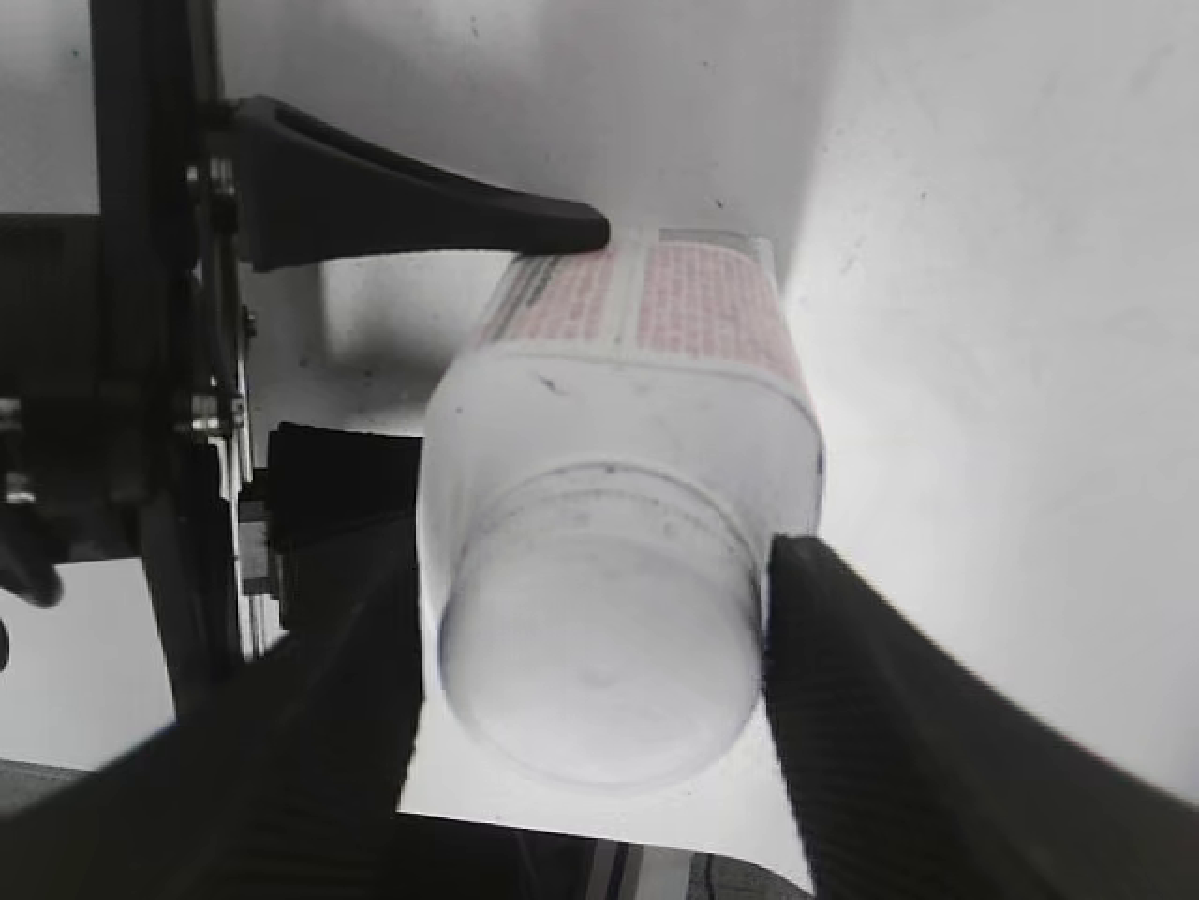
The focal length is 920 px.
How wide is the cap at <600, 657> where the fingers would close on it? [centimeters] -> I'd put it at 3.7 centimeters.
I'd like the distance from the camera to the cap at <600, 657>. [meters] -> Approximately 0.104 meters.
